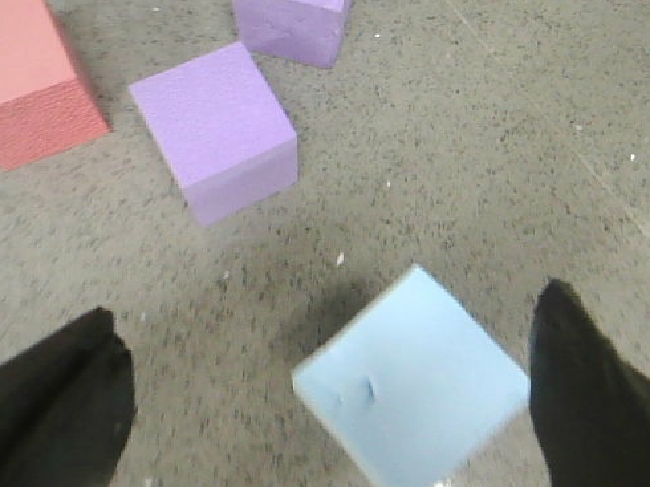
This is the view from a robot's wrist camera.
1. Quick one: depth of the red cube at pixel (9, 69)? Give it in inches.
12.2
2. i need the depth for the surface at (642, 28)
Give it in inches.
15.9
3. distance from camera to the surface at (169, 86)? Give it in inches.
12.3
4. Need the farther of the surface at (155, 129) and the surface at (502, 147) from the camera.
surface at (502, 147)
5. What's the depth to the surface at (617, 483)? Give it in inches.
3.2
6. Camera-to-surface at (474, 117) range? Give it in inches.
15.0
